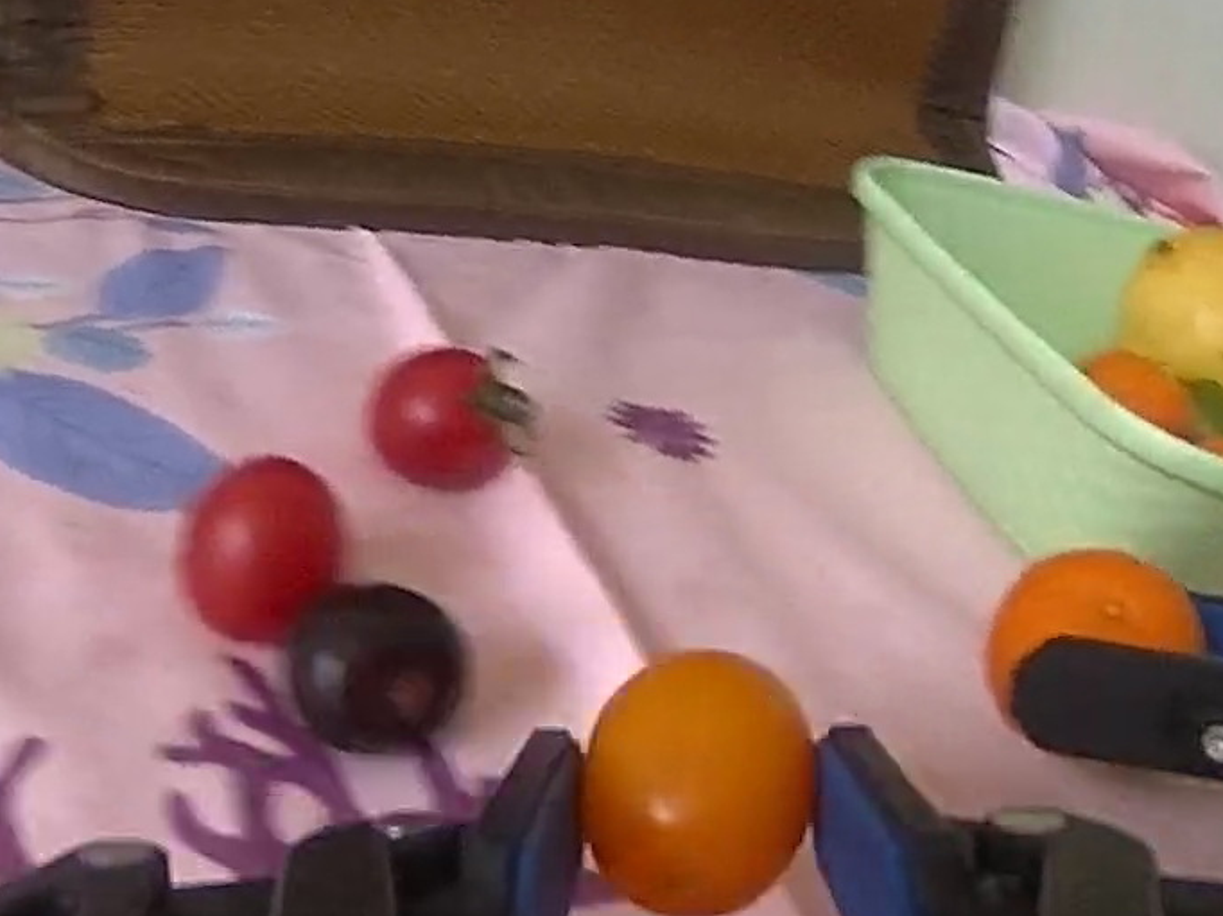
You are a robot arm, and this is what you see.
Prompt: Which direction, right or left as seen by the camera, moves the dark plum horizontally farther from the small orange tomato @ column 696, row 784?
Response: left

Prompt: Horizontally speaking, is the small orange tomato @ column 696, row 784 between the dark plum and the left edge of the image?
Response: no

